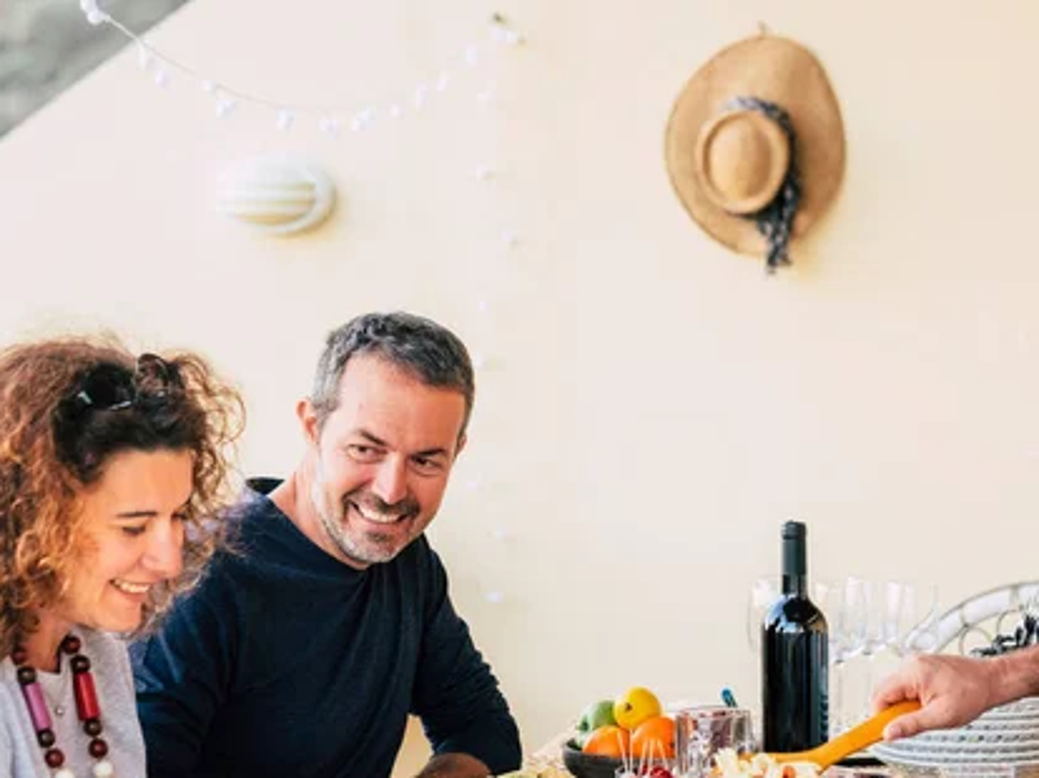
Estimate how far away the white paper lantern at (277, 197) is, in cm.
439.8
